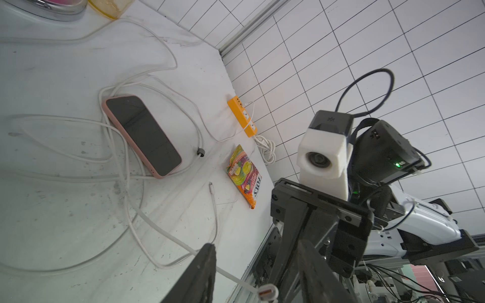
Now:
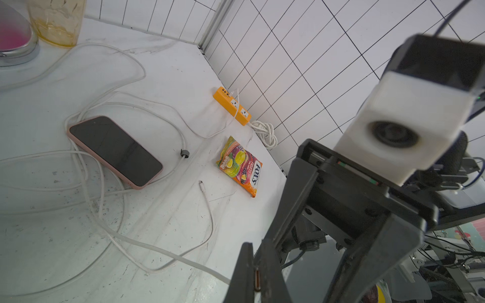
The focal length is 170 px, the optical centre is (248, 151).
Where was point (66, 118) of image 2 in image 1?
[101, 88]
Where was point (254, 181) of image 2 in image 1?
[255, 193]
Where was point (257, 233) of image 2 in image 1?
[252, 246]
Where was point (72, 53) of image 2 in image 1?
[114, 25]
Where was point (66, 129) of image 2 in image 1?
[100, 100]
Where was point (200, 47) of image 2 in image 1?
[220, 52]
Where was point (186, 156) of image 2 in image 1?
[201, 155]
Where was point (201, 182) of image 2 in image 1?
[211, 183]
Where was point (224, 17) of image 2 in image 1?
[250, 34]
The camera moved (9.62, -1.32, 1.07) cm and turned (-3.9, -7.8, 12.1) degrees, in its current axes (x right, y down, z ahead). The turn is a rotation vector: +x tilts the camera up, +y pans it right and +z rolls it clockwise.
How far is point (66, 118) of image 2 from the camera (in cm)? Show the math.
In image 1: (101, 88)
Lens distortion: small
With the camera's turn undone = (101, 88) rotated by (3.9, 7.8, -12.1) degrees = (125, 109)
Disparity in x = 125 - 66 = 59 px
Pixels from centre = 125 - 248 = -123 px
Depth = (focal length * move right - pixels from centre * move ahead) / disparity = (170 * 9.62 - (-123) * 1.07) / 59 = (1635.4 - (-131.61)) / 59 = 1767.01 / 59 = 29.9 cm
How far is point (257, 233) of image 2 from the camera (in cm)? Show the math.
In image 1: (252, 246)
Lens distortion: small, but non-square pixels can throw off triangulation
Depth by eye ≈ 46.5 cm
